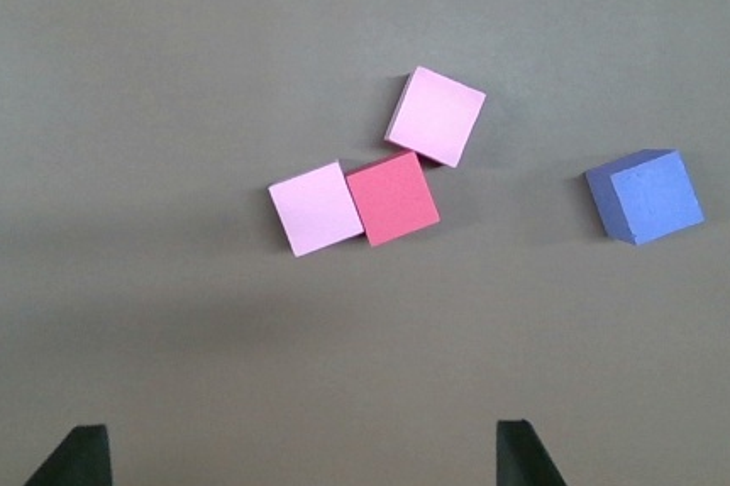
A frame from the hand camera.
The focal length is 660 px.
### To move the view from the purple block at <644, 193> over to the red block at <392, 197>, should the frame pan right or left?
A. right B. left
B

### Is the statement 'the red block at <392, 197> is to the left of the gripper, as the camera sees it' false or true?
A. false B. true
A

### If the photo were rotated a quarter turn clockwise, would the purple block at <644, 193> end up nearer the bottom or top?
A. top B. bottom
B

